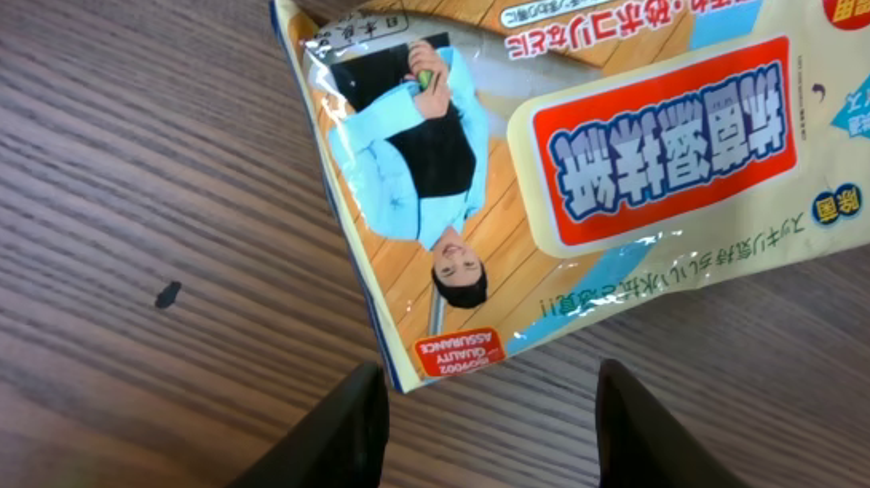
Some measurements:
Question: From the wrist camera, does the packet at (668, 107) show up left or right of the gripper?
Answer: It's right for the packet at (668, 107).

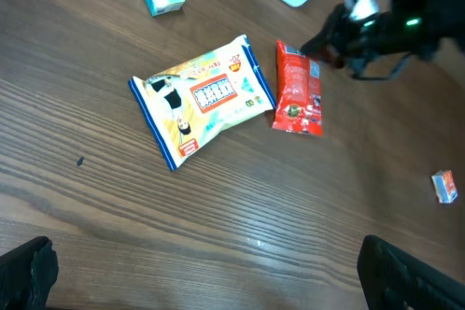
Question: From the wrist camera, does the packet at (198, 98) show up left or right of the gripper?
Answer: It's left for the packet at (198, 98).

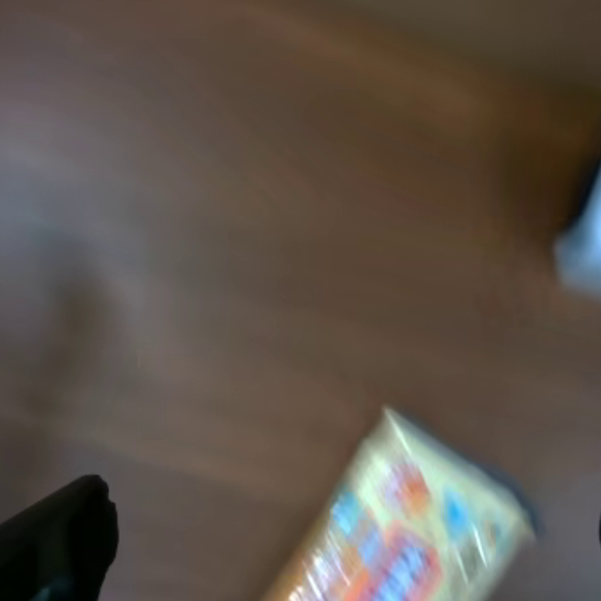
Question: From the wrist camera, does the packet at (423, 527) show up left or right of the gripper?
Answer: It's right for the packet at (423, 527).

